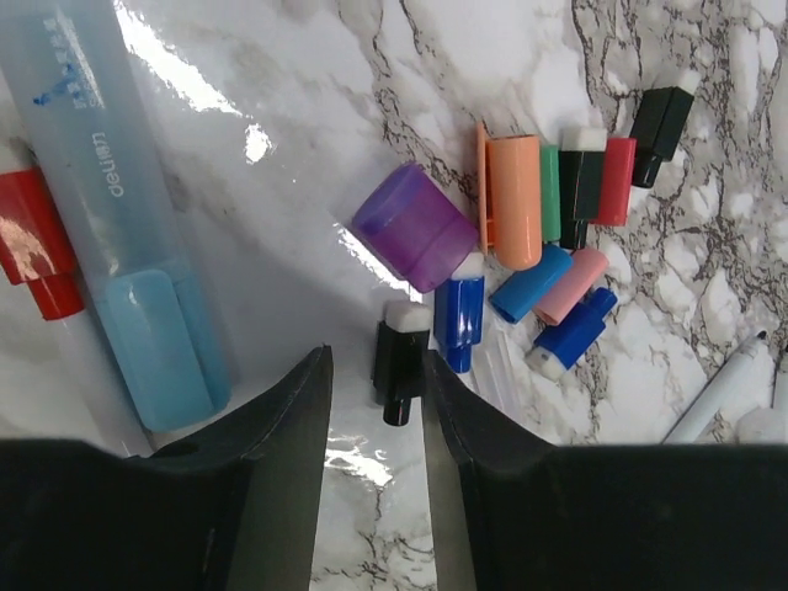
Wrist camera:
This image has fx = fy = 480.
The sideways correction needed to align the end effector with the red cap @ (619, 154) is 8cm to the right.
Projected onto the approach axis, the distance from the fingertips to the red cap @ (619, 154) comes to 6cm.
